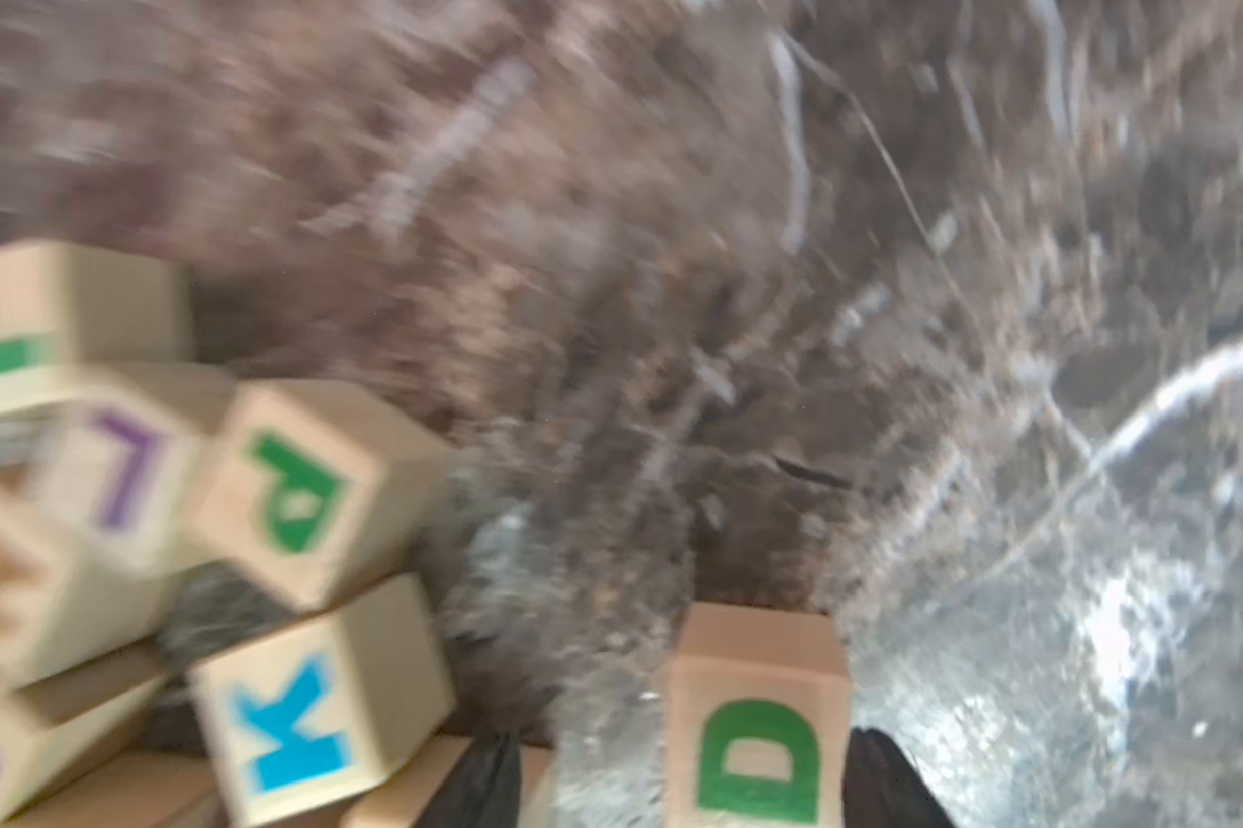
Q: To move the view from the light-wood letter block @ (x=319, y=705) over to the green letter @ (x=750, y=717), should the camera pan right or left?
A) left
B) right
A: B
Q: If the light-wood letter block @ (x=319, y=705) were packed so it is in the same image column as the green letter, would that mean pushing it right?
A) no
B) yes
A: B
